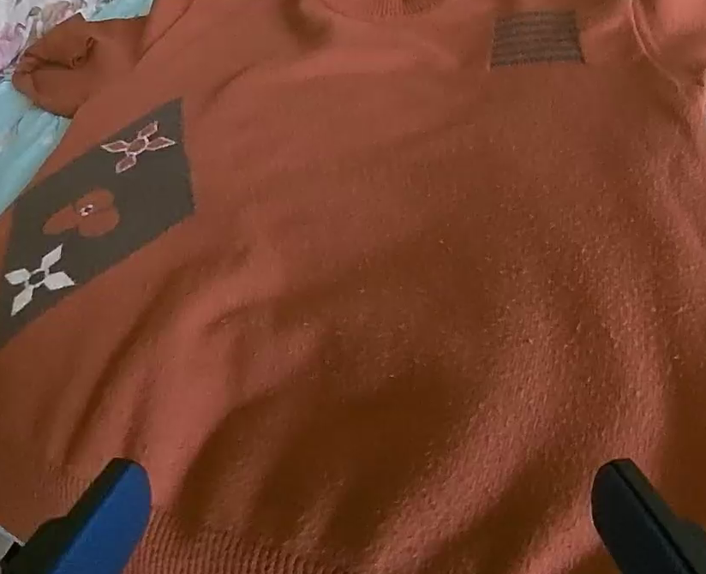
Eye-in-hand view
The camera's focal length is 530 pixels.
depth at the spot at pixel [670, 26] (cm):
28.8
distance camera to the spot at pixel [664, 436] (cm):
13.1
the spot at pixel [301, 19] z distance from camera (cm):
35.9
